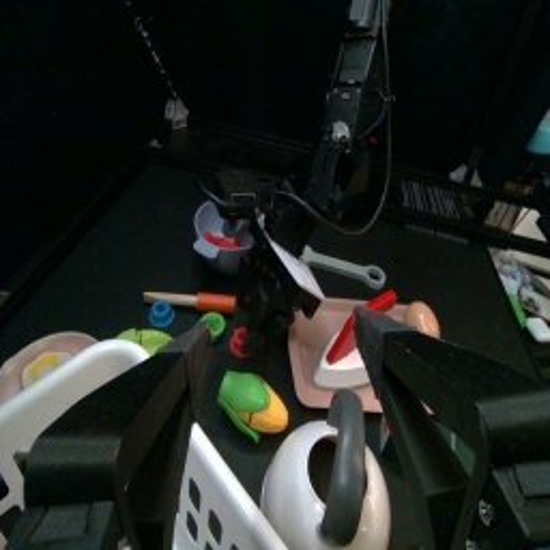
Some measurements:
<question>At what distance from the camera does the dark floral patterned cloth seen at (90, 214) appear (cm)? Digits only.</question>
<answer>Dark floral patterned cloth not found</answer>
<question>Where in the image do you see the white basket, and how far from the camera (in cm)?</question>
<answer>(78, 381), 27.1 cm</answer>
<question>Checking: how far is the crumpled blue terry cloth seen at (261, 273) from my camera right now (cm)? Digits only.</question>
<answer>Not in the image</answer>
